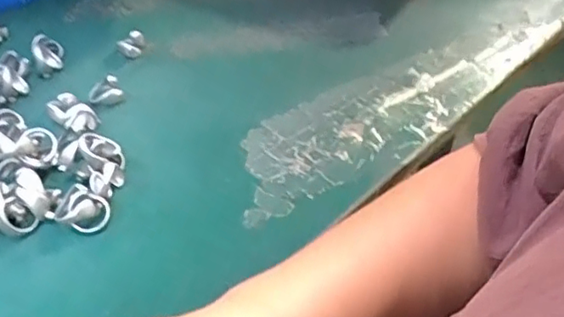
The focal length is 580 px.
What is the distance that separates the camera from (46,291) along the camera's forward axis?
33.4 centimetres

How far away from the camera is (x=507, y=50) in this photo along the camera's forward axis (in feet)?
1.779

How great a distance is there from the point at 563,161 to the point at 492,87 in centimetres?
25.9

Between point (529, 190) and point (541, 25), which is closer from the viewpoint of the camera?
point (529, 190)

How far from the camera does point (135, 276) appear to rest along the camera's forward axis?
0.344 meters

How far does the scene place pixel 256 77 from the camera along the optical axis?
0.485m

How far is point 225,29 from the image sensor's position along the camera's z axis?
0.546 metres

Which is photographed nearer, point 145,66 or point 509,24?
point 145,66

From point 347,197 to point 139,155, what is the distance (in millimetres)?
149

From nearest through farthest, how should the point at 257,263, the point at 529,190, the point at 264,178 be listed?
the point at 529,190 < the point at 257,263 < the point at 264,178

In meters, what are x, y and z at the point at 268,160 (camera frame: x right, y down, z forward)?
(-0.009, 0.001, 0.418)

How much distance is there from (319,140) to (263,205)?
0.242ft

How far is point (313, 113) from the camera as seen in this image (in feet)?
1.487

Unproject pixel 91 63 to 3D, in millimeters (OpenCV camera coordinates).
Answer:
(-164, -82, 501)

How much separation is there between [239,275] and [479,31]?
0.348m

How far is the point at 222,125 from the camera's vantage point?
1.442 ft

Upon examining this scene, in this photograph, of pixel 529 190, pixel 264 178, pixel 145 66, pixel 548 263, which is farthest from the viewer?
pixel 145 66

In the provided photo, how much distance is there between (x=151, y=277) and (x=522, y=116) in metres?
0.230

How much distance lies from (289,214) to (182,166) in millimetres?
84

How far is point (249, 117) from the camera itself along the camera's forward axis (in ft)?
1.464

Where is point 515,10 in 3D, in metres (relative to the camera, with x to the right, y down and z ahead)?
(0.232, -0.147, 0.574)

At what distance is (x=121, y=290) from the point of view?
337mm

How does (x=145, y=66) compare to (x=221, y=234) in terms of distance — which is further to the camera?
(x=145, y=66)
